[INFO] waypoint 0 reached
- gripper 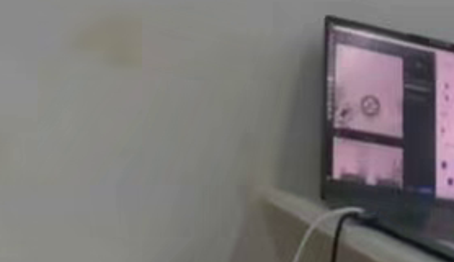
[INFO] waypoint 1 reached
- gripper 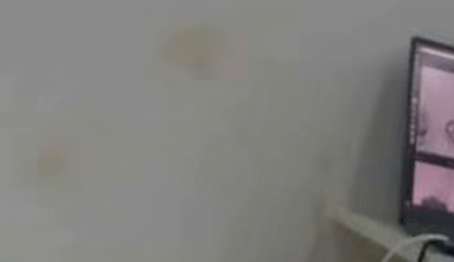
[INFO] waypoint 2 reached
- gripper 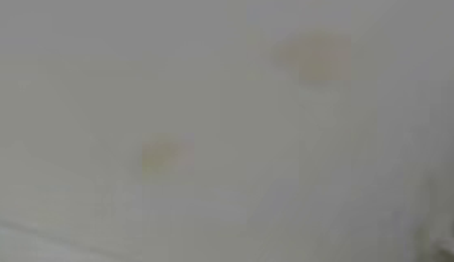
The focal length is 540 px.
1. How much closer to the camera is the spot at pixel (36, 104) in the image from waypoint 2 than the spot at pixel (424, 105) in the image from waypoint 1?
108 millimeters
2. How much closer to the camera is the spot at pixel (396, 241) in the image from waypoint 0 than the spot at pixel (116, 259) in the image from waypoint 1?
138 millimeters
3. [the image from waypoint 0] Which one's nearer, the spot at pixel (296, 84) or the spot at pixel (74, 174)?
the spot at pixel (74, 174)
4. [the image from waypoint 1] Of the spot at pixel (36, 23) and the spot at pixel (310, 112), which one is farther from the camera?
the spot at pixel (310, 112)
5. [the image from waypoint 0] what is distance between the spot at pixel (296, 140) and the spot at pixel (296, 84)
80 millimeters
